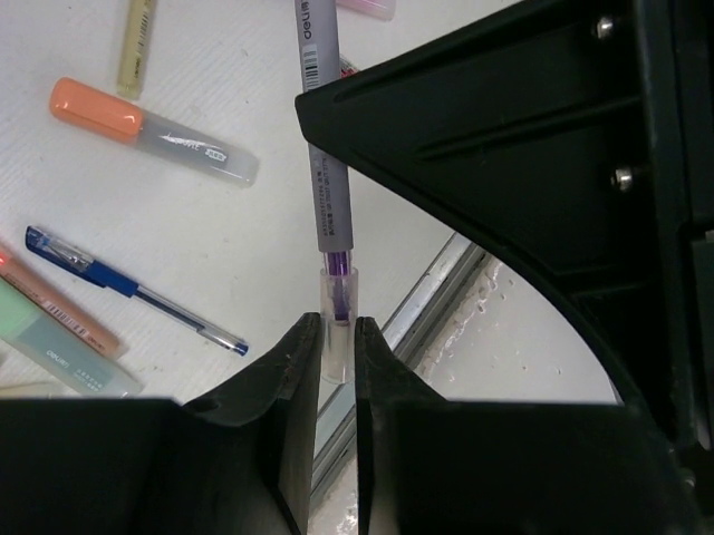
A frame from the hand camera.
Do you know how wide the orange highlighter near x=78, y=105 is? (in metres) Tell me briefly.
Somewhere near 0.021 m.
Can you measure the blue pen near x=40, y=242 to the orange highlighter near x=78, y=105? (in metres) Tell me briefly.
About 0.079 m, straight-line.
